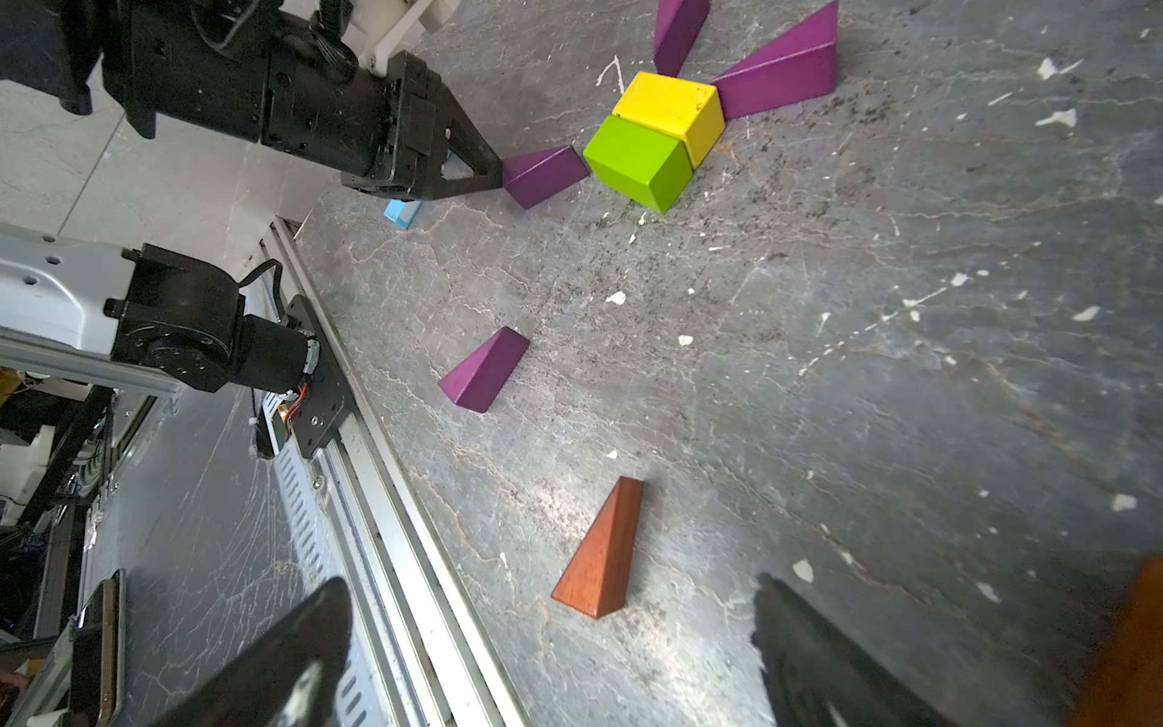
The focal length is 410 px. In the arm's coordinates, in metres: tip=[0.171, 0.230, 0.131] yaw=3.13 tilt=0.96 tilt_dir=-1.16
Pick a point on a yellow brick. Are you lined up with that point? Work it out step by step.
Yellow brick: at (668, 104)
Spot straight below the gripper: (691, 570)
Error right in the image ≈ 0.020 m, ignoring height (the point only appears left of the landing spot because of the viewpoint)
Error up in the image ≈ 0.233 m
Image right, in the arm's axes = (cos(yaw), sin(yaw)) = (cos(3.13), sin(3.13)) = (-1.000, 0.012)
Image up, in the arm's axes = (-sin(yaw), cos(yaw)) = (-0.012, -1.000)
Move = error right × image right + error up × image up = 0.020 × (-1.000, 0.012) + 0.233 × (-0.012, -1.000) = (-0.023, -0.233) m
Target = tip + move = (0.171, 0.230) + (-0.023, -0.233) = (0.148, -0.003) m
Distance to move = √((-0.023)² + (-0.233)²) = 0.234 m
Lined up (within 0.02 m)? 0.234 ≥ 0.02, so no
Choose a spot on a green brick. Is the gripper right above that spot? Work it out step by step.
Green brick: at (636, 157)
Spot straight below the gripper: (691, 570)
Error right in the image ≈ -0.001 m
Error up in the image ≈ 0.208 m
Image right, in the arm's axes = (cos(yaw), sin(yaw)) = (cos(3.13), sin(3.13)) = (-1.000, 0.012)
Image up, in the arm's axes = (-sin(yaw), cos(yaw)) = (-0.012, -1.000)
Move = error right × image right + error up × image up = -0.001 × (-1.000, 0.012) + 0.208 × (-0.012, -1.000) = (-0.001, -0.208) m
Target = tip + move = (0.171, 0.230) + (-0.001, -0.208) = (0.170, 0.022) m
Distance to move = √((-0.001)² + (-0.208)²) = 0.208 m
Lined up (within 0.02 m)? 0.208 ≥ 0.02, so no
